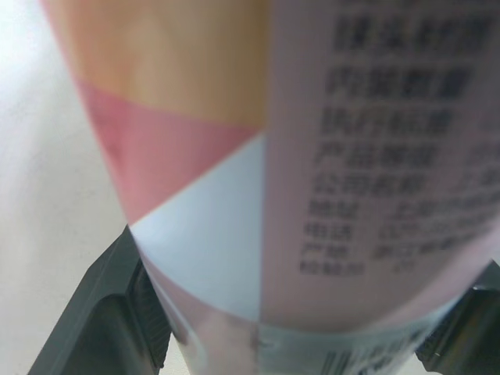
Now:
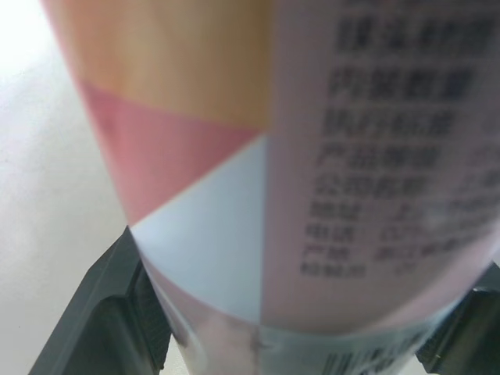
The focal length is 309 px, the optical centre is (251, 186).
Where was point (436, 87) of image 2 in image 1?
moved
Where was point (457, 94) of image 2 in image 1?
moved
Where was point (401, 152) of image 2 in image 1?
moved
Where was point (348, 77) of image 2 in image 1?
moved
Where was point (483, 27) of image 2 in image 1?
on the gripper
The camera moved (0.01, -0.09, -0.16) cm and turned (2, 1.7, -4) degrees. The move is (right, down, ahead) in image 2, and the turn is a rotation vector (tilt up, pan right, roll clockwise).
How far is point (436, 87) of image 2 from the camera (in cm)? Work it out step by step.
Same point in image 1: it moved, so can't triangulate
Depth ≈ 4.0 cm
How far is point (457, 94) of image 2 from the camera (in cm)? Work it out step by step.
Same point in image 1: it moved, so can't triangulate
Depth ≈ 4.1 cm
